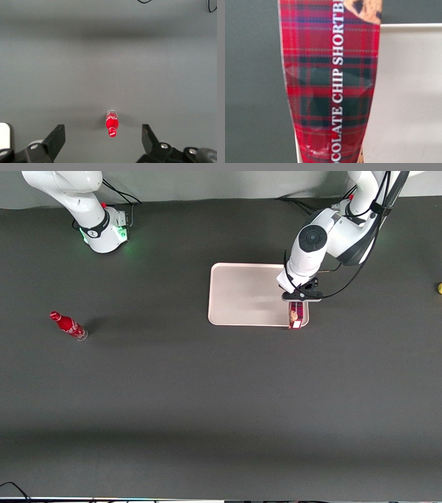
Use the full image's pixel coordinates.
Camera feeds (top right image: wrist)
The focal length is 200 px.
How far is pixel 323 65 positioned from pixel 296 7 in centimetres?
2.1

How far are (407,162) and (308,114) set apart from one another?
0.628ft

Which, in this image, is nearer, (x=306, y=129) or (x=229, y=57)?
(x=306, y=129)

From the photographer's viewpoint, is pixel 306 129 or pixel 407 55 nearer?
pixel 306 129

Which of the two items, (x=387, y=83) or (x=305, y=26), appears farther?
(x=387, y=83)

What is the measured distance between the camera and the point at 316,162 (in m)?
0.079

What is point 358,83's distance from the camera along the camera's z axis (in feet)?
0.242

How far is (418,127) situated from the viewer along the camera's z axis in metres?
0.209

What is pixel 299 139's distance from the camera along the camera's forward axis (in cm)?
7.9

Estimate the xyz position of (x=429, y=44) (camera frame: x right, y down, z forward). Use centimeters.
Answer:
(9.7, -3.7, 19.4)

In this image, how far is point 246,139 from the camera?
0.248m

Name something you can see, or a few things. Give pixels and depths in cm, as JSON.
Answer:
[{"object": "carton", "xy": [331, 88], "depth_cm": 7.3}]

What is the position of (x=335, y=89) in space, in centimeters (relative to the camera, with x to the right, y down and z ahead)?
(0.1, 0.3, 7.3)

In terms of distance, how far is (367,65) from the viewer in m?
0.073

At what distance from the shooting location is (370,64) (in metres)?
0.073

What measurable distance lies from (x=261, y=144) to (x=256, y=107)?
49 mm

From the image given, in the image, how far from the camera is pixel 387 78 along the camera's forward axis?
205mm
